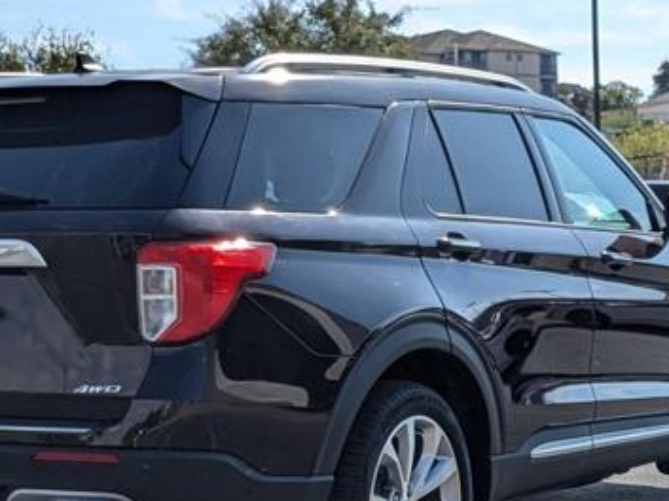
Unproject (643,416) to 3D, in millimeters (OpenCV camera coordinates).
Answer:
(1281, 689, 6901)

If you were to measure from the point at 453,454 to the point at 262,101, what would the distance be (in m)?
1.41

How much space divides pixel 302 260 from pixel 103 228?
2.04ft

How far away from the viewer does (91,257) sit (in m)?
4.84

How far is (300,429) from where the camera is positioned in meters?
4.93

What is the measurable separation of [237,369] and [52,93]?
1109 millimetres

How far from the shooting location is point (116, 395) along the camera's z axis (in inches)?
189

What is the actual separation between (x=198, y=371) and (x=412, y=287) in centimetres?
97

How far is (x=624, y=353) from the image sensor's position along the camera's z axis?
683cm

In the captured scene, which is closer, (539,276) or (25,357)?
(25,357)

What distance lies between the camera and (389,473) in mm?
5438

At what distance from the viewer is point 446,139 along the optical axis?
6.08m

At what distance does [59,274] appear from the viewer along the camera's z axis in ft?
16.0

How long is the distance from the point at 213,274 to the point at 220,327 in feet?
0.52

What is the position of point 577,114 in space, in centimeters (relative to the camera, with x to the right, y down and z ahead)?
(102, -57, 704)

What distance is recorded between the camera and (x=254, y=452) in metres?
4.83

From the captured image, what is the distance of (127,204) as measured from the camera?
16.2ft

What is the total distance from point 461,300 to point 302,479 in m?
1.07

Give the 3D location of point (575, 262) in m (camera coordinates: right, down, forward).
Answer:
(0.94, 0.05, 6.51)

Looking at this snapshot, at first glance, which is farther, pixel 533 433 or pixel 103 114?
pixel 533 433

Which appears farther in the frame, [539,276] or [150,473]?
[539,276]
